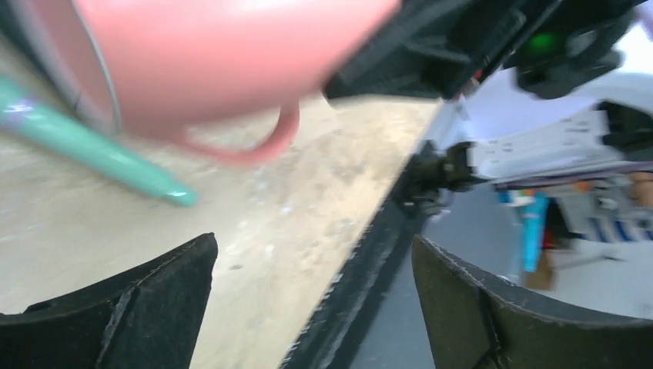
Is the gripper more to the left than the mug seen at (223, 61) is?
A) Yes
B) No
B)
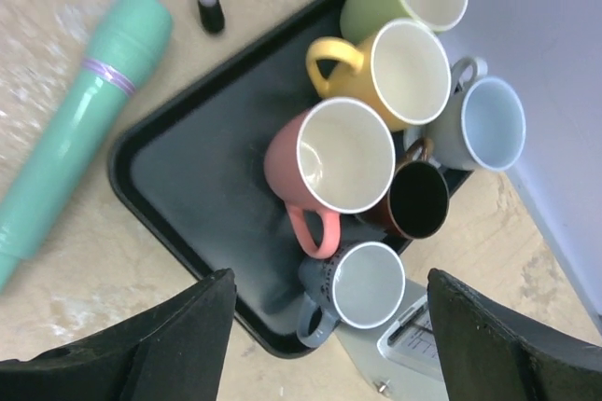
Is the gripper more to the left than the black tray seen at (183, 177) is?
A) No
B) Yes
A)
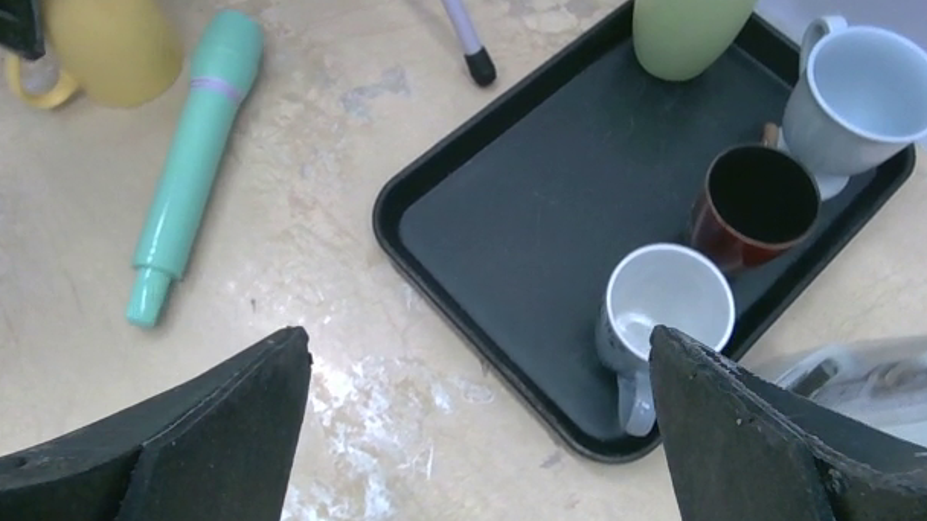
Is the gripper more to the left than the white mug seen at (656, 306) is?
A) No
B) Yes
B)
